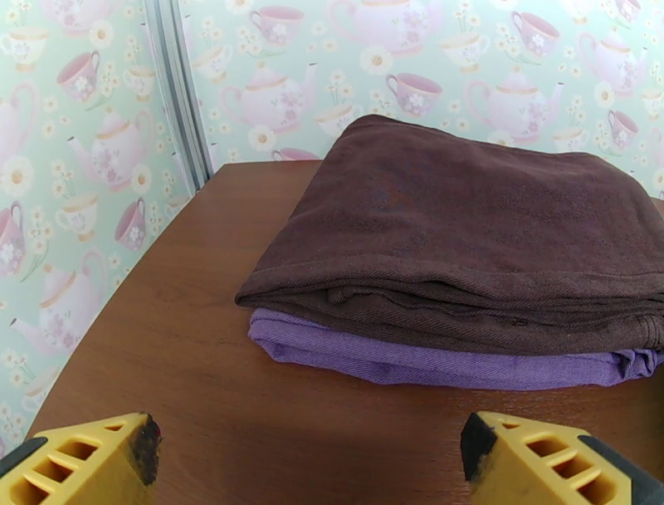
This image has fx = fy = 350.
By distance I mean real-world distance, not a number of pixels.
Question: How much is the distance from point (275, 165) to point (238, 353)? Reply in plain English.
Answer: Best guess: 11.8 inches.

Question: Say the depth of point (315, 365). Reply in plain English.
Answer: Close to 8.3 inches.

Question: What's the camera depth reading for point (280, 279)? Reply in plain English.
Answer: The camera is 8.8 inches from point (280, 279).

Question: Is point (165, 296) less than 18 inches away from where the picture was taken? Answer yes or no.
Answer: yes

Question: Tell me which of point (189, 109) and point (135, 401) sits nearer to the lens. Reply in plain English.
Answer: It's point (135, 401).

Question: Is it point (275, 165) or point (238, 353) that's closer to the camera? Reply in plain English.
Answer: Point (238, 353), by the look of it.

Question: How far are point (189, 109) and point (315, 365) from each other? Reply in plain English.
Answer: I get 15.4 inches.

